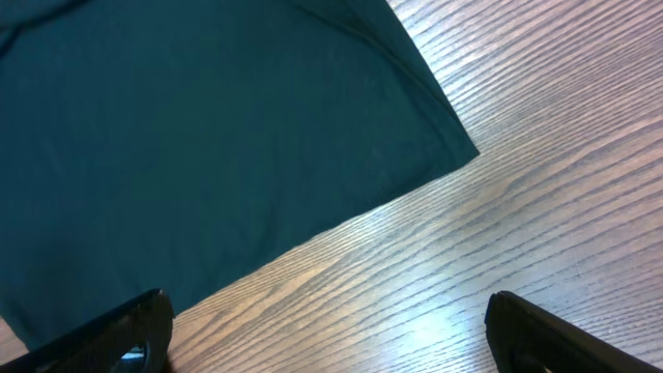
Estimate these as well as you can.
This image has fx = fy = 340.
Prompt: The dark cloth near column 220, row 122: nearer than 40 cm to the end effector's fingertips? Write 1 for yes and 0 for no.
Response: 1

